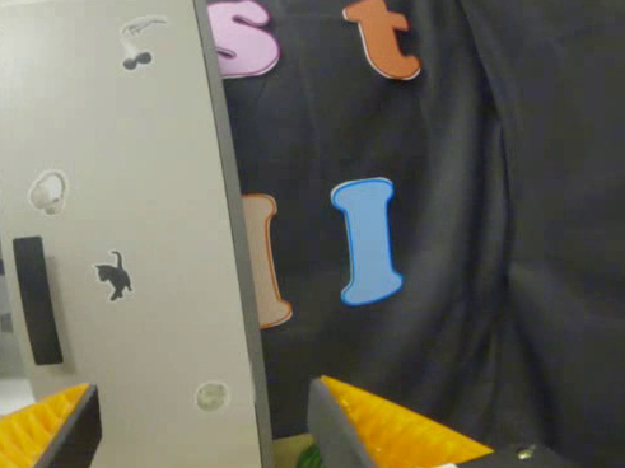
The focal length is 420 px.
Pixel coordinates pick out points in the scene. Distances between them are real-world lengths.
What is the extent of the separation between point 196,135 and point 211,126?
0.071 feet

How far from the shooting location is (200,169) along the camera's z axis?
44.1 cm

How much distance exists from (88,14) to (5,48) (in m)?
0.123

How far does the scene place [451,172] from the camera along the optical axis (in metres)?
0.974

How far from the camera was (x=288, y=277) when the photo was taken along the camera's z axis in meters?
0.856

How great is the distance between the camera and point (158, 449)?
0.413 meters

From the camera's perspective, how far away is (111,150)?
41.3 centimetres

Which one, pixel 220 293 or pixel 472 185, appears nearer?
pixel 220 293

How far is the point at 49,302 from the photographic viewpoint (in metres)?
0.358

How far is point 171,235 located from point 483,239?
0.840 m

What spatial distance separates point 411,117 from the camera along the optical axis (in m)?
0.959

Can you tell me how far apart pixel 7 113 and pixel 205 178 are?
26.8 cm

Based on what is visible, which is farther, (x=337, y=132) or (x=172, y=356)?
(x=337, y=132)

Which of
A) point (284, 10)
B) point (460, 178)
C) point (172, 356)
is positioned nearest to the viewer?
point (172, 356)

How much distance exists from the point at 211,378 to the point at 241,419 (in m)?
0.073

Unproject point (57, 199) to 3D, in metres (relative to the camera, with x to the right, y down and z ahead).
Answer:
(-0.283, -0.044, 0.393)

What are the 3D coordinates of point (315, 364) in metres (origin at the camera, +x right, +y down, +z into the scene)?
(0.019, 0.332, 0.887)

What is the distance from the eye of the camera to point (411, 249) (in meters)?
0.950

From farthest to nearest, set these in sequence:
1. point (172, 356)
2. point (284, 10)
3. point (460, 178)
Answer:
point (460, 178), point (284, 10), point (172, 356)

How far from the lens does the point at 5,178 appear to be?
372 millimetres

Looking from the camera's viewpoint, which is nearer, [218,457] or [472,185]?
[218,457]

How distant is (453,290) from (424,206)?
245mm

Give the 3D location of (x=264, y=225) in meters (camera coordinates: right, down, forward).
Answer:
(-0.099, -0.019, 0.835)
